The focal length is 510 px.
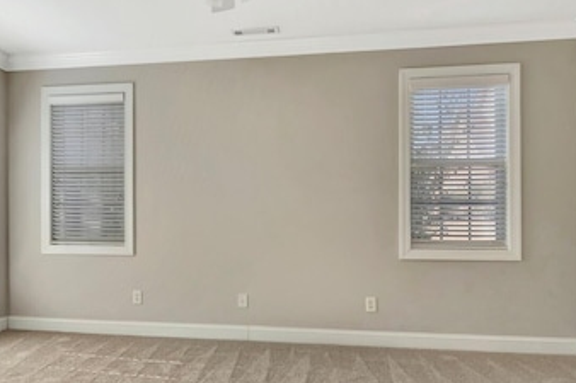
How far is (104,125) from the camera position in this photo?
4726 millimetres

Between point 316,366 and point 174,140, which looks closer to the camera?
point 316,366

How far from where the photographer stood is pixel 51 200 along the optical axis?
4696 mm

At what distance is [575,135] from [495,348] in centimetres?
185

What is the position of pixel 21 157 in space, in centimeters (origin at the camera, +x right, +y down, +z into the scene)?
(-264, -34, 472)

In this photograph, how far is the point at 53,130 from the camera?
474 cm

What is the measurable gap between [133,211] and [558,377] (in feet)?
11.9

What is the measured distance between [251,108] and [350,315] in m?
2.07

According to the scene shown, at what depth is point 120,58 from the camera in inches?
186

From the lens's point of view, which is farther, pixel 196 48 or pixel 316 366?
pixel 196 48

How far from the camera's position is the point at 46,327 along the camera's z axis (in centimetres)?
459

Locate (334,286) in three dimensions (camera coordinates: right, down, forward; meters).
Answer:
(0.39, 0.86, 4.55)

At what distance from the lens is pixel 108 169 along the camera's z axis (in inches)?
185

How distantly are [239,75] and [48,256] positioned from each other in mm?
2529

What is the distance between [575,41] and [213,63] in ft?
9.76

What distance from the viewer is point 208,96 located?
4.71 m

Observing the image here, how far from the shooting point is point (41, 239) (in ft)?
15.3

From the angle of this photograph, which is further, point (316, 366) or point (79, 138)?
point (79, 138)

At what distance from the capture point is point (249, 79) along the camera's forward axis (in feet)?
15.5

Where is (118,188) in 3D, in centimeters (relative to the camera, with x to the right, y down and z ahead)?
(-164, -3, 469)

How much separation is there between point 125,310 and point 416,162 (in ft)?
9.74
